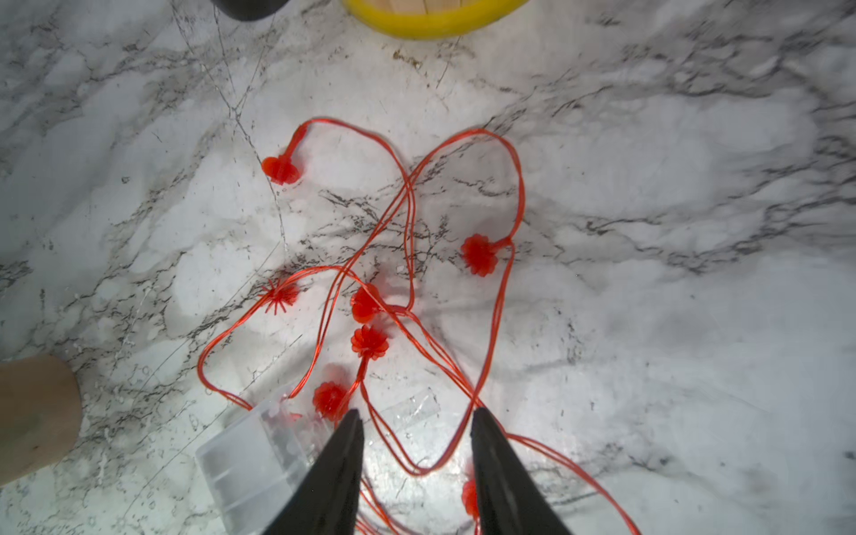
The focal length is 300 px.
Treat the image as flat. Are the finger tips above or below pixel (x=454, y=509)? Above.
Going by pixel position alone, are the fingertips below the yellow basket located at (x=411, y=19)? Yes.
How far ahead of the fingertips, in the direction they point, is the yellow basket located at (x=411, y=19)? 5.1 inches.
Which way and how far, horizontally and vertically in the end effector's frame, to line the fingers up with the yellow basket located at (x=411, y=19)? Left 0.2 inches; up 4.8 inches.
